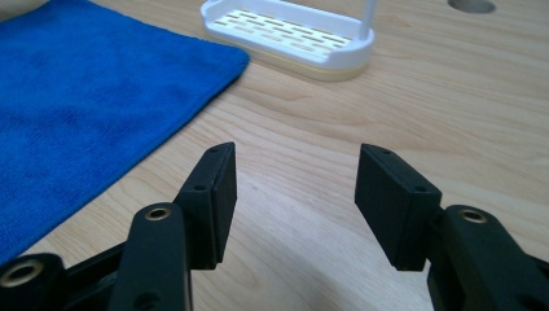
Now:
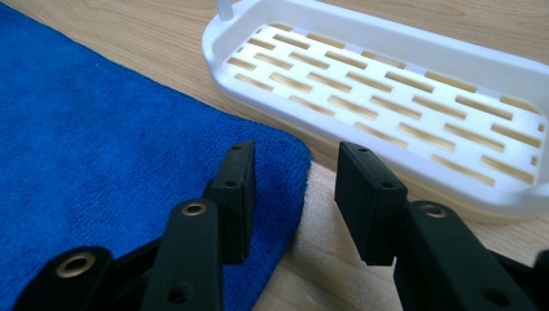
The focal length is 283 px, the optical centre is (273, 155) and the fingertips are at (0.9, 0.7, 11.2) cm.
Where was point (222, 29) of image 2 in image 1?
[211, 4]
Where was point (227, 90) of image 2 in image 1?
[210, 30]
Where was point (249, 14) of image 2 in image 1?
[226, 1]
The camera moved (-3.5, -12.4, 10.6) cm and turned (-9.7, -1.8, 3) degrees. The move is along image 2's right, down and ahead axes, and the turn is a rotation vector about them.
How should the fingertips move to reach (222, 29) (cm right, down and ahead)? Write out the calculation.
In image 1: (211, 4)
Lens distortion: small
Without the rotation = (211, 4) rotated by (9.7, 1.8, -3) degrees = (204, -59)
Disparity in y = -59 − 29 = -88 px
Pixels from centre = -59 − 155 = -214 px
Depth = (focal length × move down − pixels from centre × move ahead) / disparity = (283 × (-12.4) − (-214) × 10.6) / (-88) = (-3509.2 − (-2268.4)) / (-88) = -1240.8 / (-88) = 14.1 cm
Right of the camera = (x − centre x) × depth / focal length = (222 − 273) × 14.1 / 283 = -2.5 cm
Down from the camera = (y − centre y) × depth / focal length = (29 − 155) × 14.1 / 283 = -6.3 cm
Offset = (right, down, depth) − fingertips = (-2.5, -6.3, 14.1) − (0.9, 0.7, 11.2) = (-3.4, -7.0, 2.9) cm
If I closed now, would that point be between the fingertips? no
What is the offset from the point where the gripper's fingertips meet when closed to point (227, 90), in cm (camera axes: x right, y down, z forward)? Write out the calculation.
In image 1: (210, 30)
Lens distortion: small
Without the rotation = (210, 30) rotated by (9.7, 1.8, -3) degrees = (205, -28)
Disparity in y = -28 − 90 = -118 px
Pixels from centre = -28 − 155 = -183 px
Depth = (focal length × move down − pixels from centre × move ahead) / disparity = (283 × (-12.4) − (-183) × 10.6) / (-118) = (-3509.2 − (-1939.8)) / (-118) = -1569.4 / (-118) = 13.3 cm
Right of the camera = (x − centre x) × depth / focal length = (227 − 273) × 13.3 / 283 = -2.2 cm
Down from the camera = (y − centre y) × depth / focal length = (90 − 155) × 13.3 / 283 = -3.1 cm
Offset = (right, down, depth) − fingertips = (-2.2, -3.1, 13.3) − (0.9, 0.7, 11.2) = (-3.1, -3.8, 2.1) cm
If I closed now, would that point be between the fingertips? no
